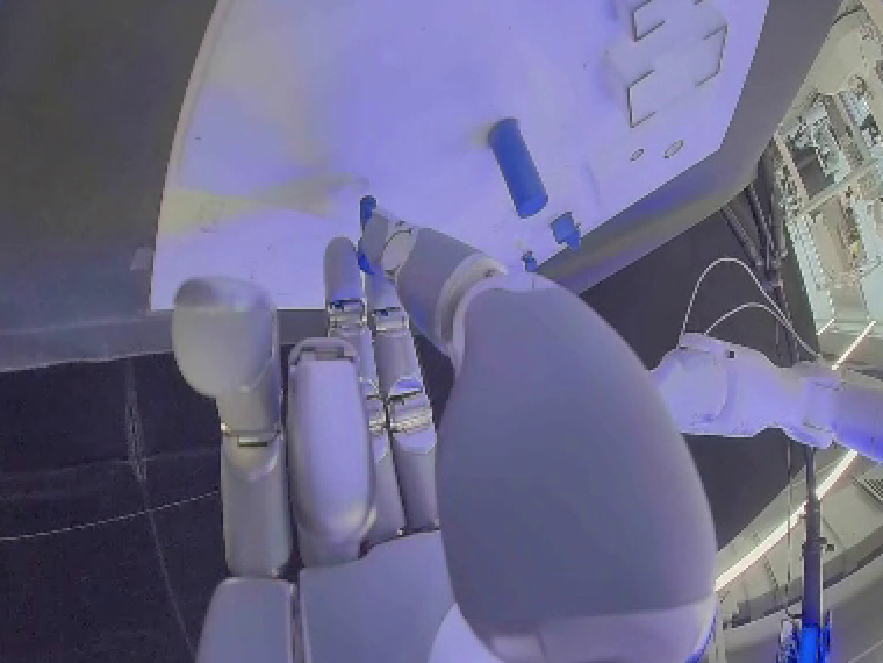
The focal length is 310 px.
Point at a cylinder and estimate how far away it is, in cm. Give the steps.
Pixel: (517, 164)
Edges: (499, 121), (535, 212)
Apparent size = √((535 - 499)² + (212 - 121)²) = 98 px
Real size ≈ 4.3 cm
Distance from the camera = focal length · real size / apparent size = 310 · 4.3 / 98 = 13.6 cm
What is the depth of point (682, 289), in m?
0.66
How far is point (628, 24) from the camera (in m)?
0.10
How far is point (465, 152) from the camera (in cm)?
16.5
